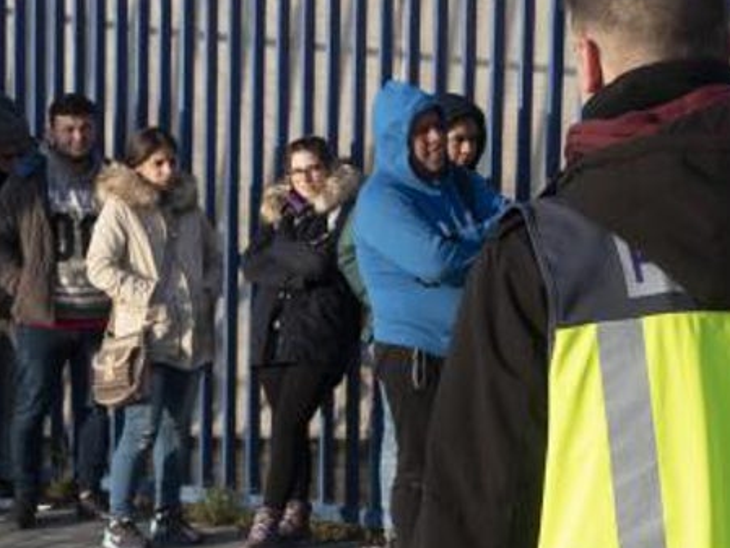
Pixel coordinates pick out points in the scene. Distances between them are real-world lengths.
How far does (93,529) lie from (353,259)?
1955 mm

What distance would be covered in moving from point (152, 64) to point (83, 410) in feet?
5.22

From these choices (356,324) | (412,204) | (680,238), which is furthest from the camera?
(356,324)

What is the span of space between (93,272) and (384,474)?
145cm

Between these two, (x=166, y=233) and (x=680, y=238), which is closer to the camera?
(x=680, y=238)

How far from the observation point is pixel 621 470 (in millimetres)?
2741

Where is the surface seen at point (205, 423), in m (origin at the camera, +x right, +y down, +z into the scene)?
(-0.71, 0.66, 10.69)

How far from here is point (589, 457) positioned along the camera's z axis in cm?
275

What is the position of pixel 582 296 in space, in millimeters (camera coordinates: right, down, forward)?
(248, 26, 2751)

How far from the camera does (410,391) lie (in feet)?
27.0

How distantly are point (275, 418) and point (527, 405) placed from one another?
683cm

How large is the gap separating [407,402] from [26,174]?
8.57ft

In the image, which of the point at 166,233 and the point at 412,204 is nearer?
the point at 412,204

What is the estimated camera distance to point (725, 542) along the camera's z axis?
2.76m

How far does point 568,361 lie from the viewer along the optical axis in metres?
2.75

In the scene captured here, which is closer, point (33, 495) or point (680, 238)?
point (680, 238)

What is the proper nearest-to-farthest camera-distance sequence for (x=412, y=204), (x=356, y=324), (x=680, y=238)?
1. (x=680, y=238)
2. (x=412, y=204)
3. (x=356, y=324)

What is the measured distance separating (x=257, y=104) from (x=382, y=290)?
2.42 m

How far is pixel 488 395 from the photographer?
2.80 metres

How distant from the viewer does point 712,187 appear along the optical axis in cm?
275

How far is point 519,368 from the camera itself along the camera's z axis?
9.17 feet

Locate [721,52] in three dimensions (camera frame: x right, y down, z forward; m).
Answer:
(0.43, -0.27, 2.95)

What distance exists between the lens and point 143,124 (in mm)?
11012
